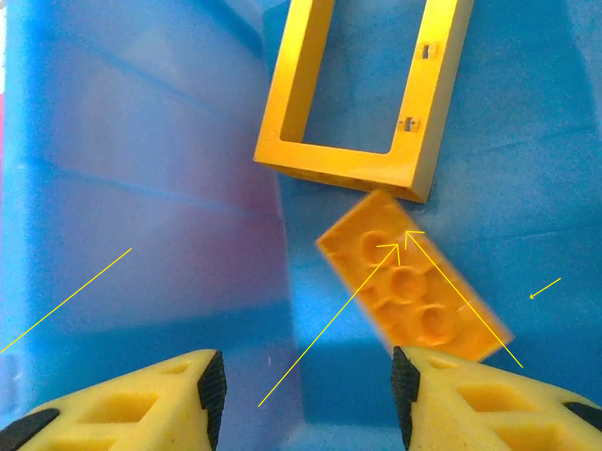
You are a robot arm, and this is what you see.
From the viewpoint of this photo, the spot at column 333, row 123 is 0.165 meters away.
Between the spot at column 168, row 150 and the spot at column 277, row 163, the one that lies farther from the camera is the spot at column 277, row 163.
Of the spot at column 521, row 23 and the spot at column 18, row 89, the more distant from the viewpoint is the spot at column 521, row 23.
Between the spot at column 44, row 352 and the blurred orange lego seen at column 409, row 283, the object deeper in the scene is the blurred orange lego seen at column 409, row 283.
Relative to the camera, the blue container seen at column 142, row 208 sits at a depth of 0.107 meters.
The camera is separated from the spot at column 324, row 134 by 0.166 meters.
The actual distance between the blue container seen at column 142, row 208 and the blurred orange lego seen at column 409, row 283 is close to 0.089 meters.
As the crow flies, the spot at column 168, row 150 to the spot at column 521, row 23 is 0.137 meters.
